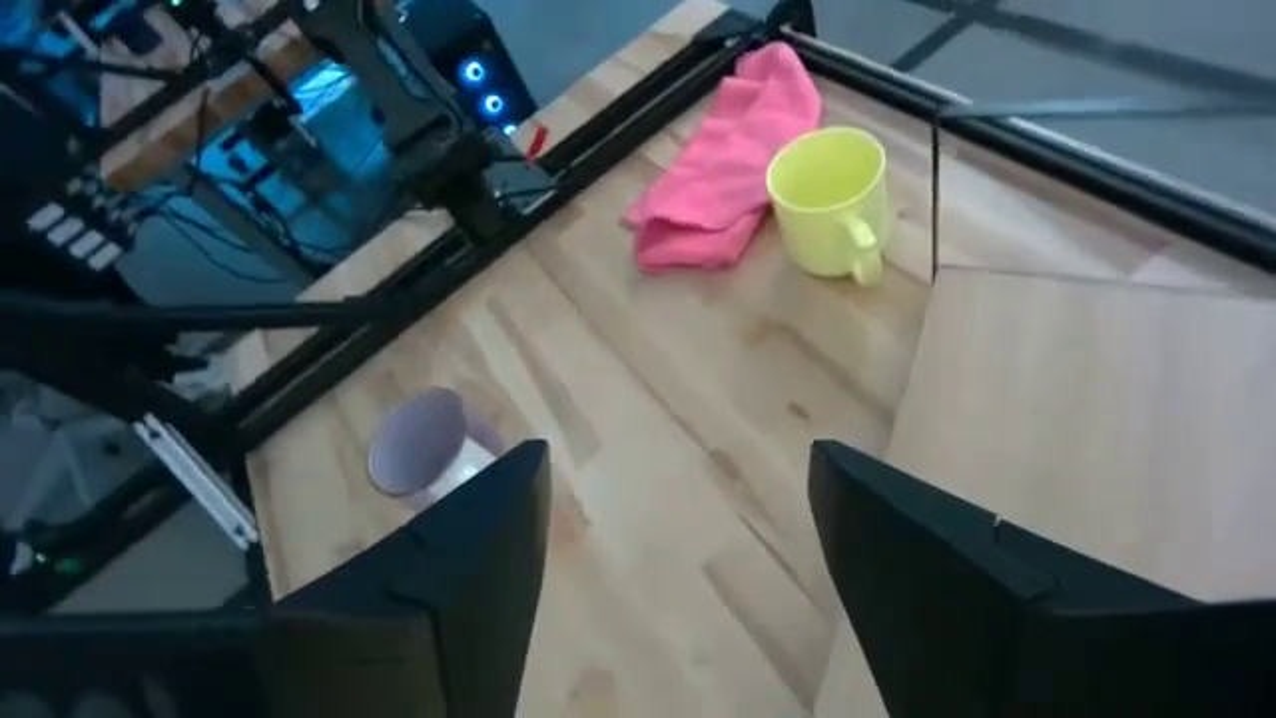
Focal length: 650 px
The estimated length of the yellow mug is 11.3 cm.
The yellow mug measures 8.0 cm across.
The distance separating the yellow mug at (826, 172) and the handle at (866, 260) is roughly 8.0 cm.
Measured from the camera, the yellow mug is 51.2 cm away.
